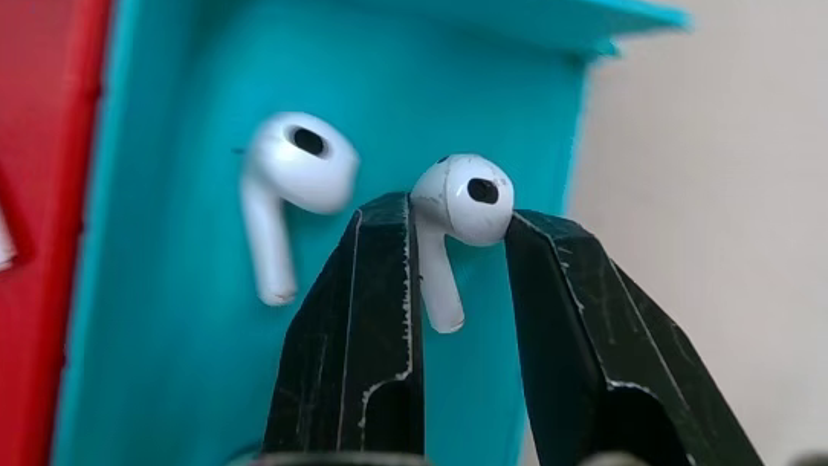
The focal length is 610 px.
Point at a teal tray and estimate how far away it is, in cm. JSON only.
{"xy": [258, 9], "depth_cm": 9.5}
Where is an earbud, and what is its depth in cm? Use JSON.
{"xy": [301, 162], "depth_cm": 9.4}
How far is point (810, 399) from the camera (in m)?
0.128
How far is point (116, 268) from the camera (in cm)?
8.1
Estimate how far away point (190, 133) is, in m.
0.097
